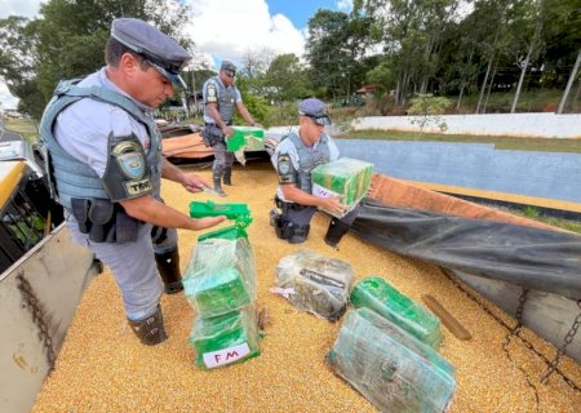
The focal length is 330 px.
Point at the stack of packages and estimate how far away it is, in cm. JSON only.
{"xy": [222, 291], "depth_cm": 142.1}
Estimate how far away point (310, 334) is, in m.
1.808
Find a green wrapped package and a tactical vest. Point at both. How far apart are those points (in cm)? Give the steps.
Green wrapped package: at (398, 310), depth ≈ 174.6 cm
Tactical vest: at (70, 165), depth ≈ 130.2 cm
Offset across the image ≈ 161.6 cm
Depth offset = 174.6 - 130.2 = 44.4 cm
Distance = sqrt(offset across the image^2 + depth offset^2) = sqrt(161.6^2 + 44.4^2) = 167.6 cm
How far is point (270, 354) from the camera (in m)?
1.691
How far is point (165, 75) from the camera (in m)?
1.282
